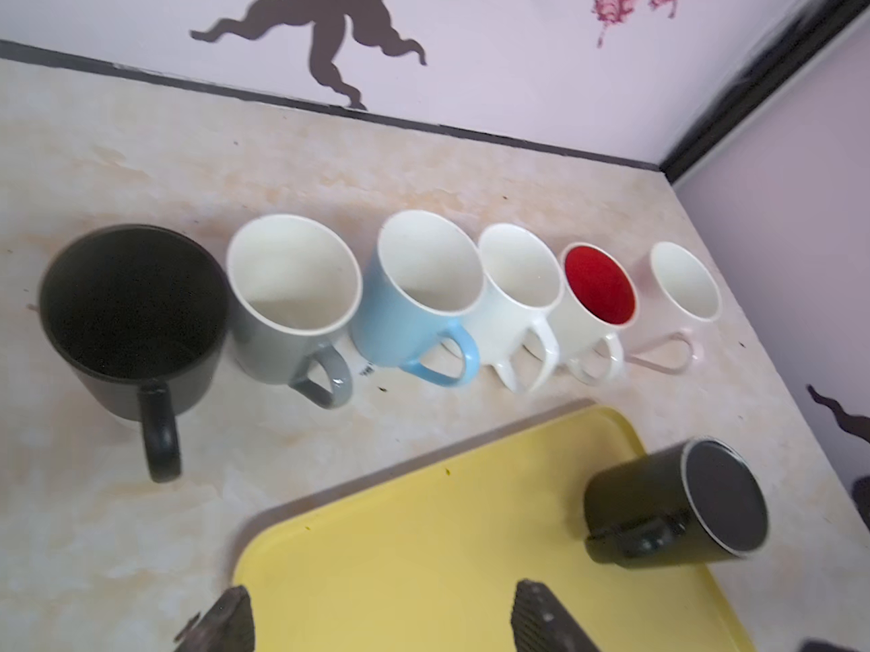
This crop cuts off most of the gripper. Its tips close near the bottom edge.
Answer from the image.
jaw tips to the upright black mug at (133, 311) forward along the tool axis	20.7cm.
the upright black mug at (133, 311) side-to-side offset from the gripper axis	15.6cm left.
